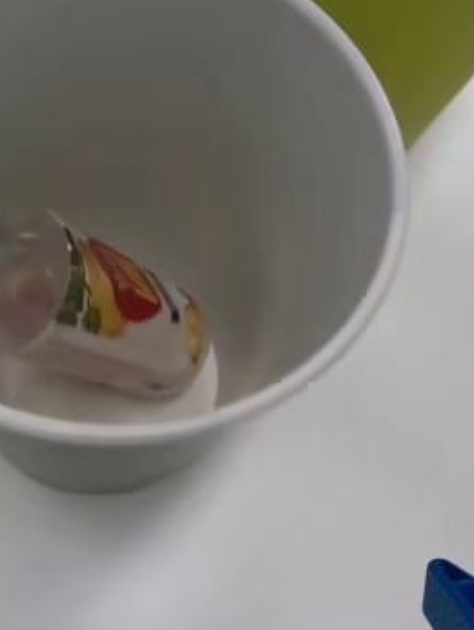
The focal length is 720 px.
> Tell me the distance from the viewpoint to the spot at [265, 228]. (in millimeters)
371 mm
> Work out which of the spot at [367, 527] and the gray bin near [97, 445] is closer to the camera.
the gray bin near [97, 445]
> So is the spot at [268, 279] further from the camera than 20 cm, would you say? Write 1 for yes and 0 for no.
1
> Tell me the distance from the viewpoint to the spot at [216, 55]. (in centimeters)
32.7 cm
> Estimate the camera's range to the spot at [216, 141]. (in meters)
0.362 m
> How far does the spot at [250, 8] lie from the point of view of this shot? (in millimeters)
303 mm
